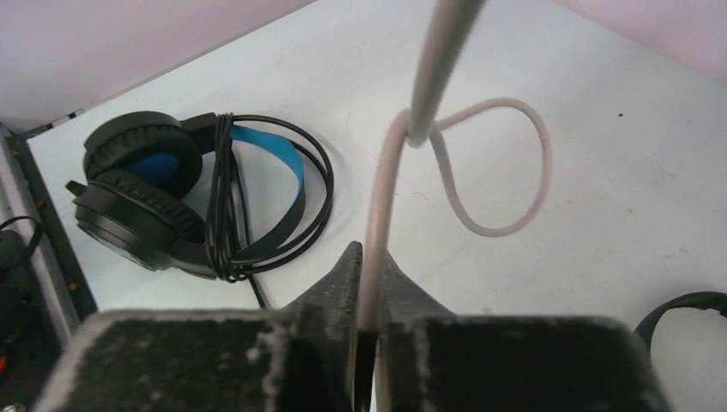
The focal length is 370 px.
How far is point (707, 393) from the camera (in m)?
0.283
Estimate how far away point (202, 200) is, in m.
0.390
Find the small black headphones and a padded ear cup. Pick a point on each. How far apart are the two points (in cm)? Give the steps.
Small black headphones: at (147, 148), depth ≈ 32.0 cm
Padded ear cup: at (117, 180), depth ≈ 28.7 cm
Difference in the image plane ≈ 3.1 cm
Depth difference = 32.0 - 28.7 = 3.3 cm
Straight-line distance = √(difference in the image plane² + depth difference²) = √(3.1² + 3.3²) = 4.5 cm
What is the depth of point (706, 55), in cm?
45.2
